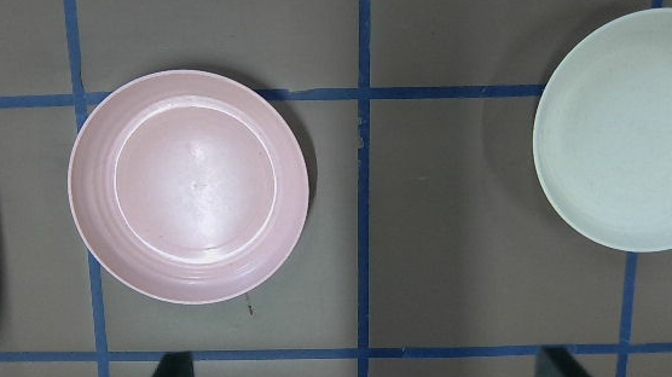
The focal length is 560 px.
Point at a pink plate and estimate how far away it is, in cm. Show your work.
Position in the image: (187, 186)
Edge pixels: (68, 187), (308, 187)
Apparent span = 308 - 68 = 240 px
True span ~ 20.6 cm
Depth = focal length * true span / apparent span = 560 * 20.6 / 240 = 48.1 cm
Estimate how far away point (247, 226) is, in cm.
50.0
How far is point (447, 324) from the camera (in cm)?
51.7
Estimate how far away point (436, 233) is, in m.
0.501
